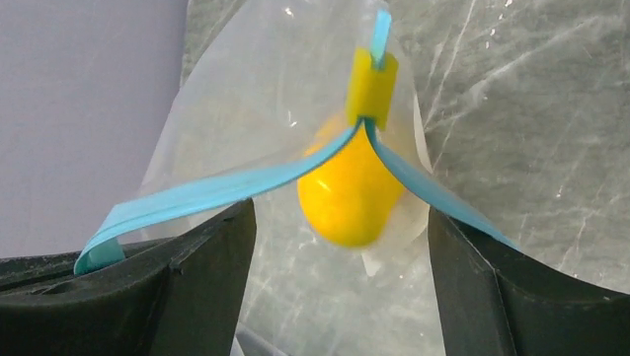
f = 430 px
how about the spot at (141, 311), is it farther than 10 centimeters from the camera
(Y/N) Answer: N.
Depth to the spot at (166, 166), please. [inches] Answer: 22.2 inches.
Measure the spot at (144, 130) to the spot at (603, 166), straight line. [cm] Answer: 50.1 centimeters.
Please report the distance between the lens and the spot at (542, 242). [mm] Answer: 252 millimeters.
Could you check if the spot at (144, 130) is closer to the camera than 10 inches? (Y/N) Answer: N.
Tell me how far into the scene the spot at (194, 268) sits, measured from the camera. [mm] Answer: 98 millimeters.
